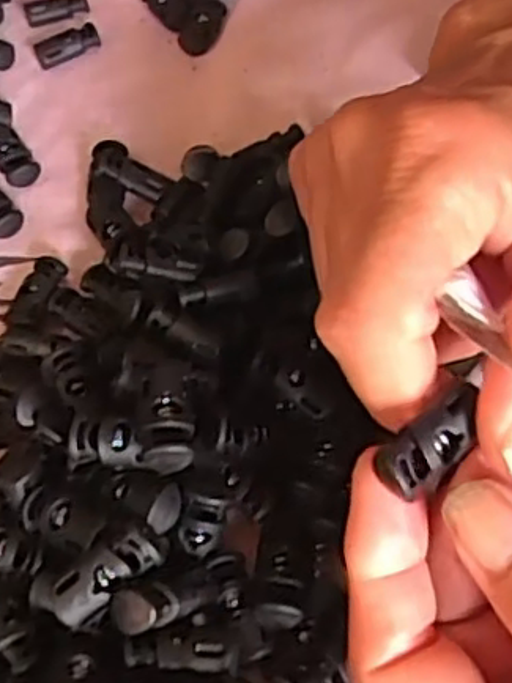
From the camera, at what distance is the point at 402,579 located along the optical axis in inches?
7.53

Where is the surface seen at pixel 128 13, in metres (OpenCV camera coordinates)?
(-0.056, -0.144, 0.374)

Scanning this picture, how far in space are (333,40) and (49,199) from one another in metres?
0.132

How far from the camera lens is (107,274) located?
0.965 ft

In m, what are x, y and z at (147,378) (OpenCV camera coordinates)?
(-0.029, 0.009, 0.246)

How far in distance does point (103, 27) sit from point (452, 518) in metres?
0.274

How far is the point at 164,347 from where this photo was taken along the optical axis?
10.43 inches

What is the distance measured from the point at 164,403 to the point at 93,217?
3.92 inches

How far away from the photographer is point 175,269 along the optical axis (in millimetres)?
280

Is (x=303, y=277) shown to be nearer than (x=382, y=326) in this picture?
No

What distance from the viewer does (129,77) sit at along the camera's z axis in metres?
0.354

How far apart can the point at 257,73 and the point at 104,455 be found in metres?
0.174

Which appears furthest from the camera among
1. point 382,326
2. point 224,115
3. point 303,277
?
point 224,115

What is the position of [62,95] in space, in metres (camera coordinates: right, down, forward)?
(-0.079, -0.101, 0.356)

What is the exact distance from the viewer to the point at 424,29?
35.0cm

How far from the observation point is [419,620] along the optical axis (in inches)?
7.47

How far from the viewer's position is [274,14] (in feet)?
1.187

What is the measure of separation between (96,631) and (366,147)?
0.136 meters

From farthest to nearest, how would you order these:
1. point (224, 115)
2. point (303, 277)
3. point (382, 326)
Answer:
point (224, 115) > point (303, 277) > point (382, 326)

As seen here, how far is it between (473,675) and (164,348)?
0.124m

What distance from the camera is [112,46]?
36.3 centimetres

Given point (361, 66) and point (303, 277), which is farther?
point (361, 66)
